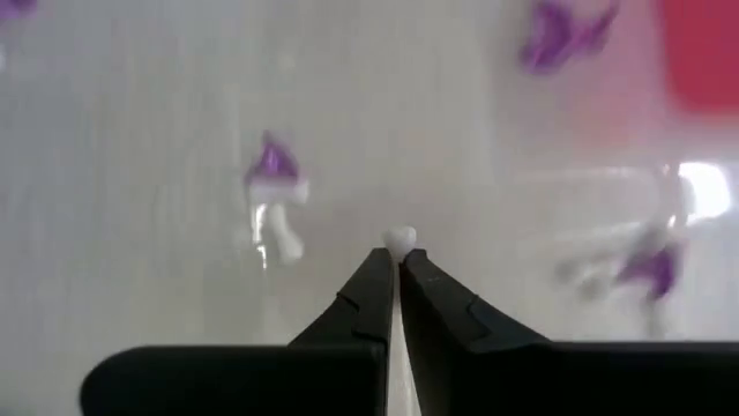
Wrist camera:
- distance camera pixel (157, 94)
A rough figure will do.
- The camera is 16 centimetres from pixel (157, 94).
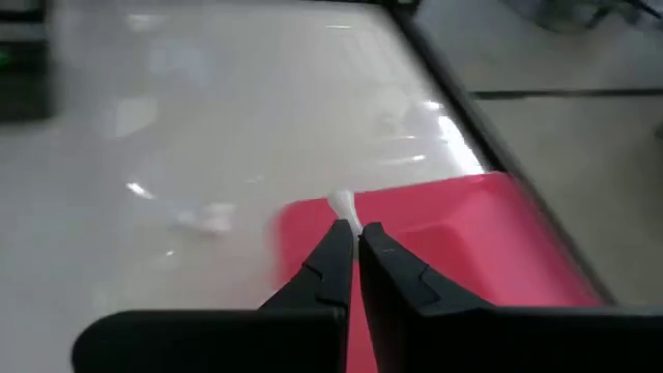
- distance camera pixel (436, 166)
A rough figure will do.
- The camera is 33 centimetres from pixel (436, 166).
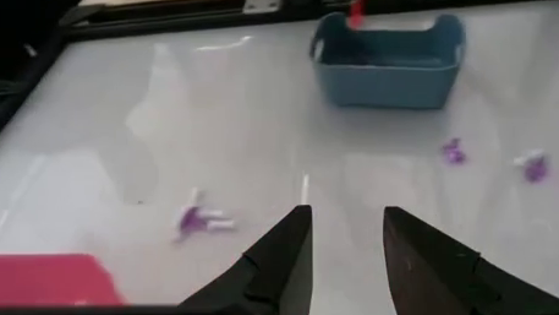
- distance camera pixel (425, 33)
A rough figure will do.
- The camera is 43 centimetres from pixel (425, 33).
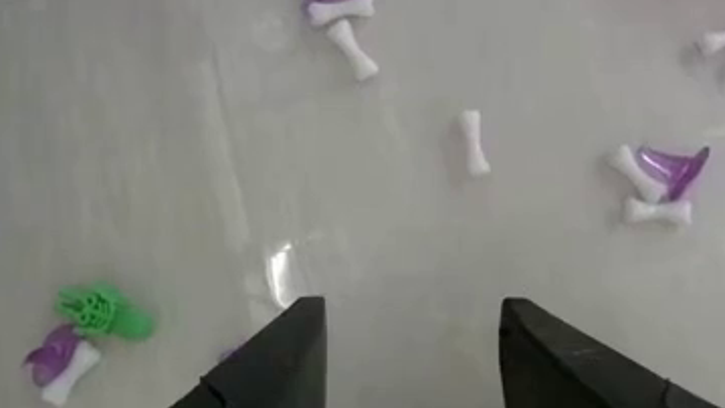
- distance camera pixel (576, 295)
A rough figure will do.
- The camera is 24 centimetres from pixel (576, 295).
